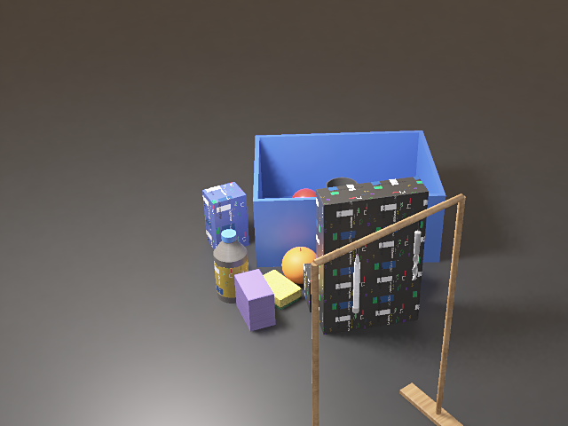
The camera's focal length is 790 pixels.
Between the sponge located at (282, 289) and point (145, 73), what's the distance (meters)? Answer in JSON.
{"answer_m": 1.32}

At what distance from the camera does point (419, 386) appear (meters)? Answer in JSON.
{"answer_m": 1.42}

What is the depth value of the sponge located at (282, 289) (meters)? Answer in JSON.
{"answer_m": 1.62}

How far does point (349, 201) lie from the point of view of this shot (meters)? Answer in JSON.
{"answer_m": 1.39}

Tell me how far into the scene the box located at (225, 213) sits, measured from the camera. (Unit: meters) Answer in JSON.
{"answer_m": 1.74}

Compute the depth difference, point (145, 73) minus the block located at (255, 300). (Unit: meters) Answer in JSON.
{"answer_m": 1.16}

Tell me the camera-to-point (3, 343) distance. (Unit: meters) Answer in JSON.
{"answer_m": 1.55}

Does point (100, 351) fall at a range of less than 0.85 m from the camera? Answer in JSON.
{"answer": false}

